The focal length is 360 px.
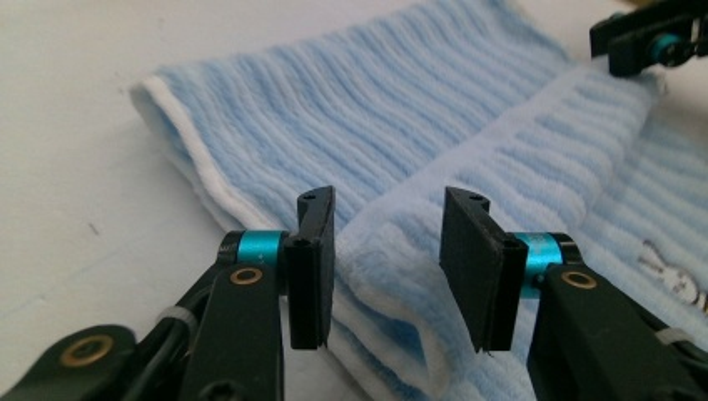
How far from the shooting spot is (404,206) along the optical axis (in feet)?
0.419

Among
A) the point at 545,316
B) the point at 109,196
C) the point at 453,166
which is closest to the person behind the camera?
the point at 545,316

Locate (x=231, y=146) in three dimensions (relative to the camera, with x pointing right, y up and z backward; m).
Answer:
(-0.045, 0.020, -0.131)

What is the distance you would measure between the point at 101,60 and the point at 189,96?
7.7cm

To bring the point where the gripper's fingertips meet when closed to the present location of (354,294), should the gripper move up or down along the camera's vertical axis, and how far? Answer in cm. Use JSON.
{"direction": "down", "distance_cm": 1.8}

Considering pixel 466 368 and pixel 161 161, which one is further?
pixel 161 161

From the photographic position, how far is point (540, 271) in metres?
0.076

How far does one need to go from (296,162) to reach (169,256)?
0.179 ft

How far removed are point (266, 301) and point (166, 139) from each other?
0.090 m

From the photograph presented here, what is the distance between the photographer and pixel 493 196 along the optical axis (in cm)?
14.9

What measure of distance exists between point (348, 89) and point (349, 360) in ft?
0.413

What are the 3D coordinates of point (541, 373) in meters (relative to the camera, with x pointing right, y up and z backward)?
(0.036, -0.033, -0.069)

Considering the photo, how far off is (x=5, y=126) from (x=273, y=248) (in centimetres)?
13.2

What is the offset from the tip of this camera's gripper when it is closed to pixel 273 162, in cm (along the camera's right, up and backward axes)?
(-4.0, 2.1, -2.2)

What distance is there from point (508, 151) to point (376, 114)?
65 millimetres

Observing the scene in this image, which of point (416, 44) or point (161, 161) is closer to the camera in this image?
point (161, 161)

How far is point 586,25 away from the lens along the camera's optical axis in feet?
1.086

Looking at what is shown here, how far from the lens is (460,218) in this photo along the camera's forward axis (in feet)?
0.300

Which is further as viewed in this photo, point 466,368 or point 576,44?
point 576,44

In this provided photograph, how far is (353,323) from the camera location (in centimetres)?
9.6

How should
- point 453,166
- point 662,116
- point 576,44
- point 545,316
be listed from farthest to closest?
point 576,44 → point 662,116 → point 453,166 → point 545,316

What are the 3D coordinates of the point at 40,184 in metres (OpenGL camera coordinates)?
(-0.107, 0.005, -0.123)

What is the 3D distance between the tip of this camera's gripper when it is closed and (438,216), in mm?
21

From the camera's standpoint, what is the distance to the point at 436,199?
135 mm

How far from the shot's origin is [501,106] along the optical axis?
7.97 inches

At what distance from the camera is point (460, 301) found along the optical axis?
91mm

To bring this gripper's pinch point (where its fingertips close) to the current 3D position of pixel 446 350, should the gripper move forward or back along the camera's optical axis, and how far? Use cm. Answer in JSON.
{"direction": "back", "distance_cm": 2.3}
